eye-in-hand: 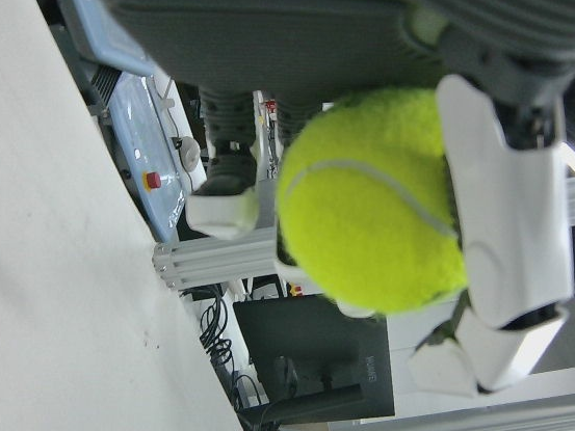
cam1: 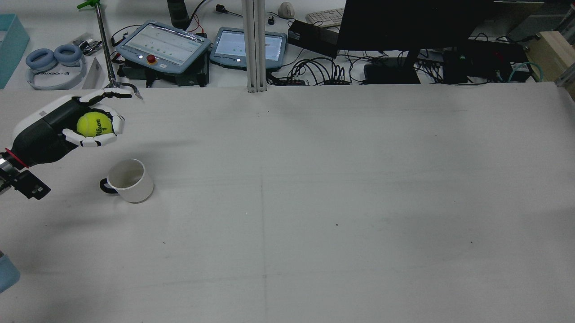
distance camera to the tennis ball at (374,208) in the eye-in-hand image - 98 millimeters
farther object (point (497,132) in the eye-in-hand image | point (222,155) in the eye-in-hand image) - point (222,155) in the eye-in-hand image
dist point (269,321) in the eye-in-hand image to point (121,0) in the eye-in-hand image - 1002 millimeters
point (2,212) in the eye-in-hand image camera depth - 360 millimeters
